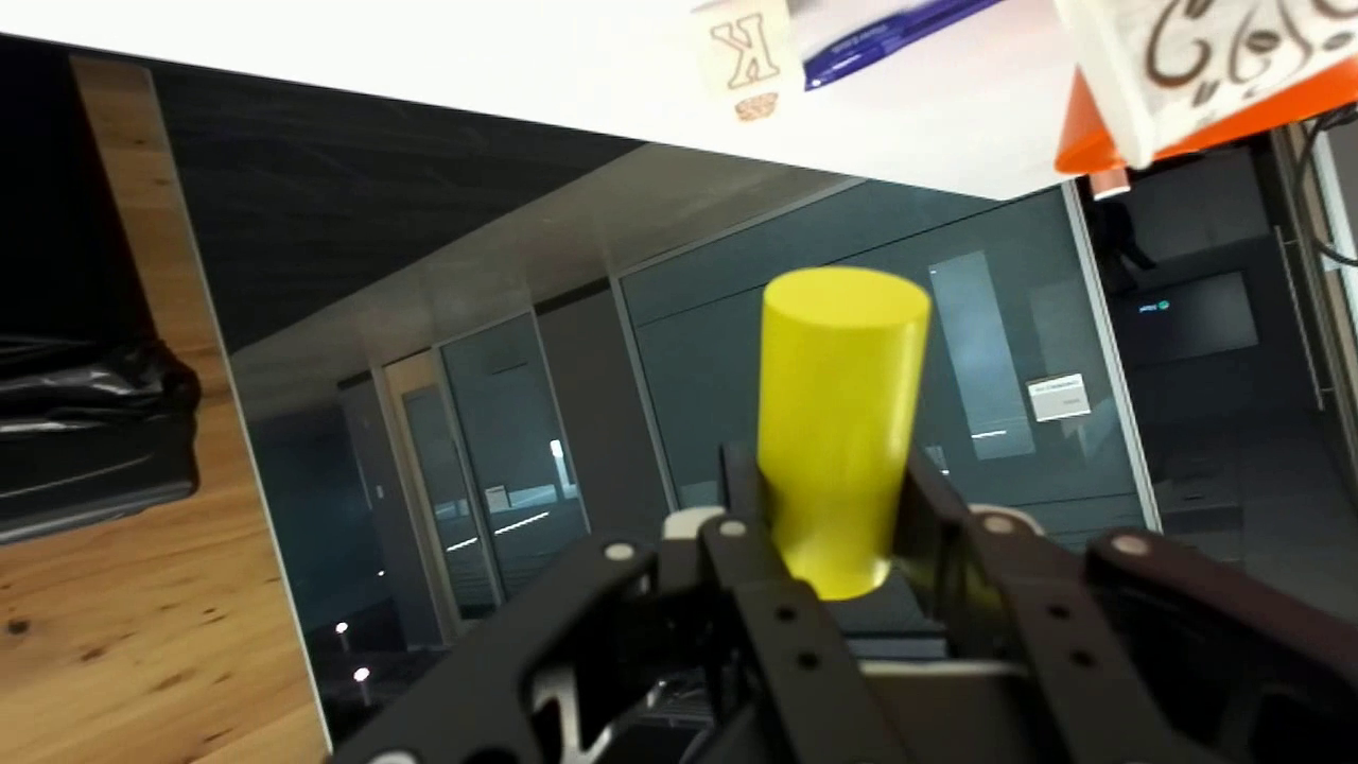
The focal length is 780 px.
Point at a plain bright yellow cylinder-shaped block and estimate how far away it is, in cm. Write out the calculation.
Location: (846, 314)
Endpoints: (759, 427), (909, 438)
Size in the image = √((909 − 759)² + (438 − 427)²) = 150 px
Physical size ≈ 2.7 cm
Depth = focal length × physical size / size in the image = 780 × 2.7 / 150 = 14.0 cm
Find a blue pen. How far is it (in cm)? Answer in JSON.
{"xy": [855, 51], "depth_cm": 29.0}
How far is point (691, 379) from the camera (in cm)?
397.8
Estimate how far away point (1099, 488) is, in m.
3.300
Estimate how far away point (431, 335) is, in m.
4.428
